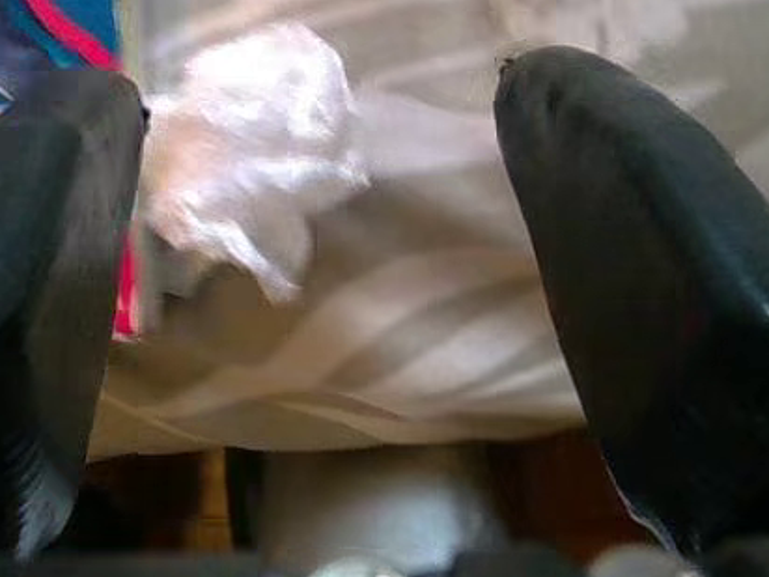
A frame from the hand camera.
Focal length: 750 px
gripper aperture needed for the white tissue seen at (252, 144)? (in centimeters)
Roughly 3.8 centimeters
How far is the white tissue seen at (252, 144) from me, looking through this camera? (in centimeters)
Roughly 14.3 centimeters
